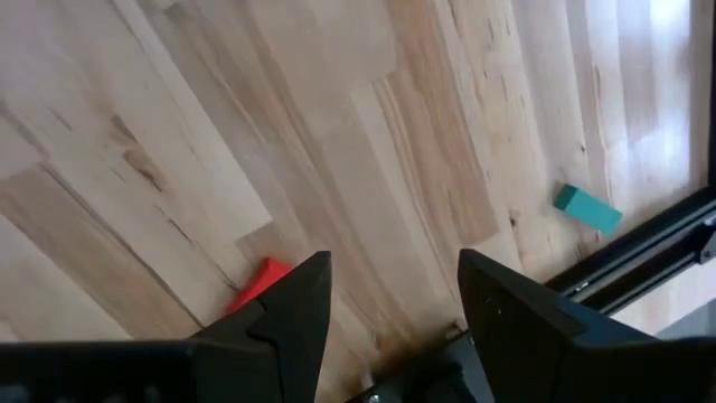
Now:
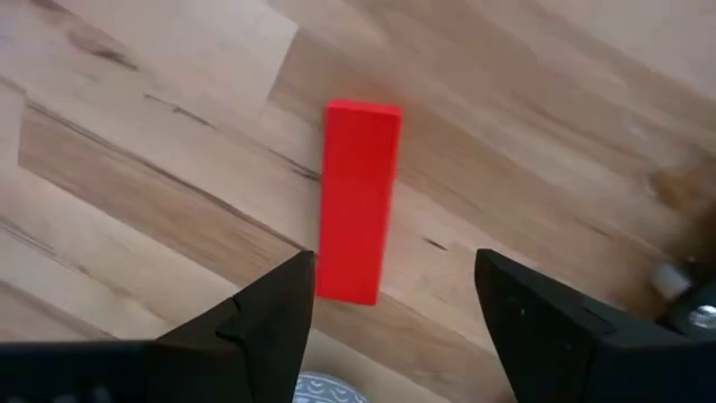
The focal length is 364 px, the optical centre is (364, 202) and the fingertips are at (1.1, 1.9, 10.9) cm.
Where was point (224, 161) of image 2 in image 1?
[181, 260]
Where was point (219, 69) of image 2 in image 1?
[216, 216]
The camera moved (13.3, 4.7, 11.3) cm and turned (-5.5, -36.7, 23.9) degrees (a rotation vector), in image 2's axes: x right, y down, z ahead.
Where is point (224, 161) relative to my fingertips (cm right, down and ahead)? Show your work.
In image 1: (181, 260)
Lens distortion: small
With the camera's turn undone = (181, 260) rotated by (5.5, 36.7, -23.9) degrees = (451, 237)
Parallax in x = 451 − 224 = 227 px
Pixels from centre = 451 − 364 = 87 px
Depth = (focal length × move right − pixels from centre × move ahead) / parallax = (364 × 13.3 − 87 × 11.3) / 227 = (4841.2 − 983.1) / 227 = 3858.1 / 227 = 17.0 cm
Right of the camera = (x − centre x) × depth / focal length = (224 − 364) × 17.0 / 364 = -6.5 cm
Down from the camera = (y − centre y) × depth / focal length = (161 − 202) × 17.0 / 364 = -1.9 cm
From the fingertips = (right, down, depth) − fingertips = (-6.5, -1.9, 17.0) − (1.1, 1.9, 10.9) = (-7.6, -3.8, 6.1) cm
Is that point where the fingertips would close? no
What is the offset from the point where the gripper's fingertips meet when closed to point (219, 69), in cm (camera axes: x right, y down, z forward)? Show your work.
In image 1: (216, 216)
Lens distortion: small
With the camera's turn undone = (216, 216) rotated by (5.5, 36.7, -23.9) degrees = (463, 189)
Parallax in x = 463 − 219 = 244 px
Pixels from centre = 463 − 364 = 99 px
Depth = (focal length × move right − pixels from centre × move ahead) / parallax = (364 × 13.3 − 99 × 11.3) / 244 = (4841.2 − 1118.7) / 244 = 3722.5 / 244 = 15.3 cm
Right of the camera = (x − centre x) × depth / focal length = (219 − 364) × 15.3 / 364 = -6.1 cm
Down from the camera = (y − centre y) × depth / focal length = (69 − 202) × 15.3 / 364 = -5.6 cm
From the fingertips = (right, down, depth) − fingertips = (-6.1, -5.6, 15.3) − (1.1, 1.9, 10.9) = (-7.2, -7.5, 4.4) cm
Is that point where the fingertips would close? no
